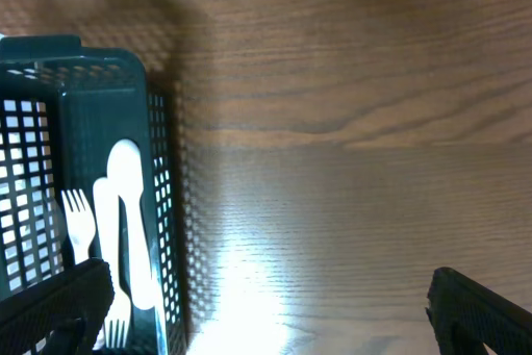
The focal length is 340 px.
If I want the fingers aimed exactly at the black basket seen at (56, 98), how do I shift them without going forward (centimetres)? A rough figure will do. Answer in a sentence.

Move the gripper 19 cm to the left and 0 cm up.

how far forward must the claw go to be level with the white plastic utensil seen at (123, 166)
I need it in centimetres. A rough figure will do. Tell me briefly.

Still 20 cm.

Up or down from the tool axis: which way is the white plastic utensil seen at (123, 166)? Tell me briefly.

The gripper should go down.

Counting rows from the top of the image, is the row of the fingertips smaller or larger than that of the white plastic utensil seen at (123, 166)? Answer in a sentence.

The row number is larger for the fingertips.

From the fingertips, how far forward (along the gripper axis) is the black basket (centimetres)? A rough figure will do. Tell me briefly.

22 cm from the fingertips.

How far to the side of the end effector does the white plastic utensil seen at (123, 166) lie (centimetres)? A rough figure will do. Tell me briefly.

Just about 13 cm to the left.

